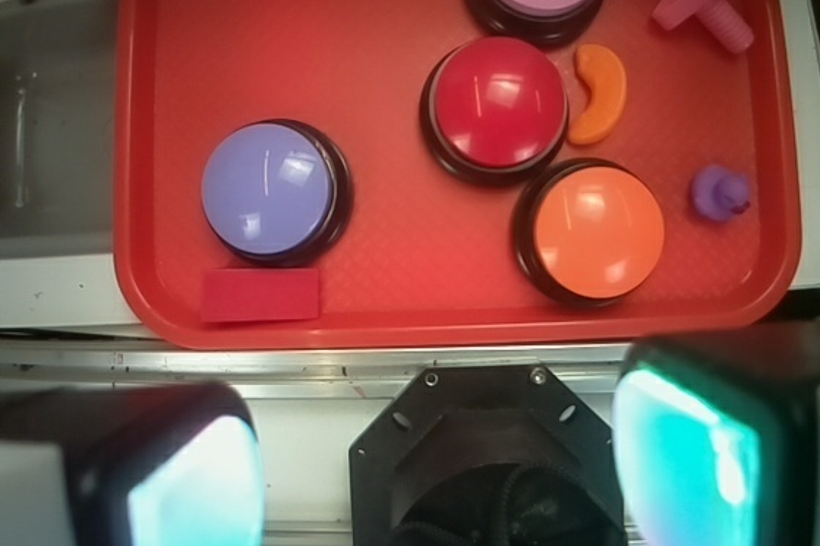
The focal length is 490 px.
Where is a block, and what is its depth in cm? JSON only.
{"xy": [261, 294], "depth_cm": 28.1}
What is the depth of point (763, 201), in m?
0.296
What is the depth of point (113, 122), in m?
0.297
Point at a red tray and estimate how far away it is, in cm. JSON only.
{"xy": [397, 12], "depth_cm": 30.2}
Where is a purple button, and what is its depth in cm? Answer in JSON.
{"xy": [271, 188], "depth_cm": 26.6}
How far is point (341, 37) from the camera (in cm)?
30.0
